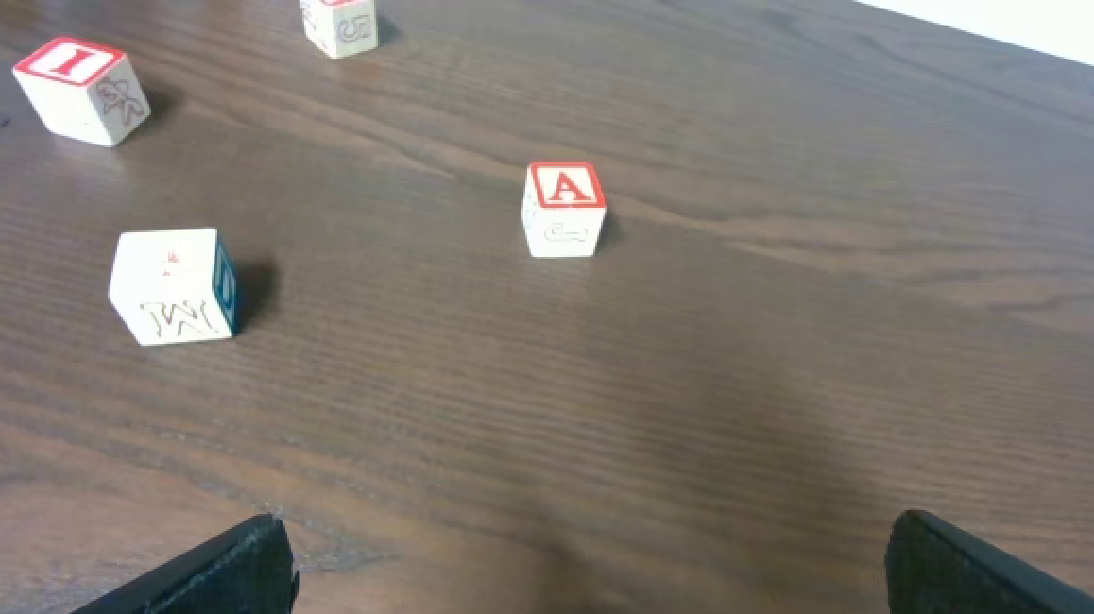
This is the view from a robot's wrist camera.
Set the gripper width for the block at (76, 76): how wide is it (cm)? 4.3 cm
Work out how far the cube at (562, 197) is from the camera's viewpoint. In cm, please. 25.7 cm
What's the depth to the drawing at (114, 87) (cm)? 26.1 cm
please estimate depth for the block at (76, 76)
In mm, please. 250 mm
